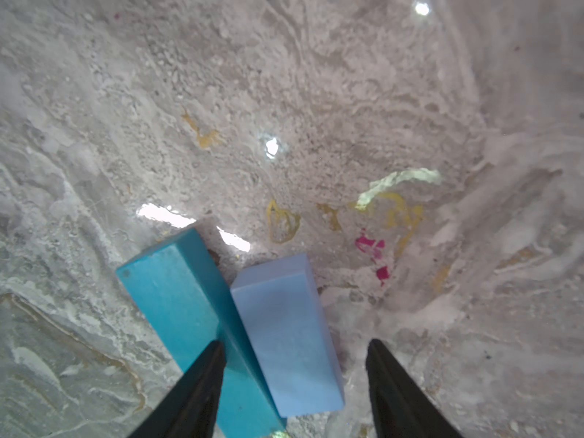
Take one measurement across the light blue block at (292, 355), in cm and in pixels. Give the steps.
Real span ≈ 6.2 cm
Endpoints: (265, 263), (310, 413)
Apparent span = sqrt((310 - 265)^2 + (413 - 263)^2) = 157 px
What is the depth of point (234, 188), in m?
0.094
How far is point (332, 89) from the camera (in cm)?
8.1
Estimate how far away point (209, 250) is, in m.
0.103
